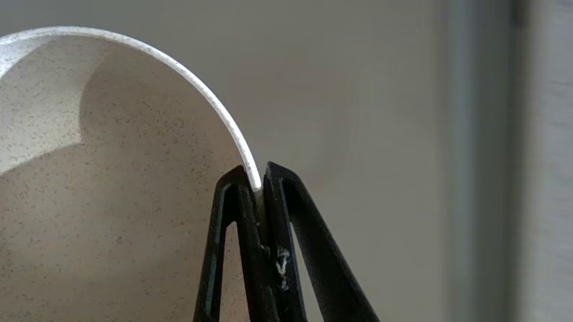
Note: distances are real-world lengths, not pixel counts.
est. distance point 400,176 to point 242,63 = 11 centimetres
point 530,298-point 133,249 closer to camera = Point 133,249
point 242,63 depth value = 27 centimetres
range to point 426,188 = 25 centimetres
true distance point 133,249 to point 221,42 = 14 centimetres
depth to point 221,42 = 27 centimetres
point 482,42 camera distance = 23 centimetres
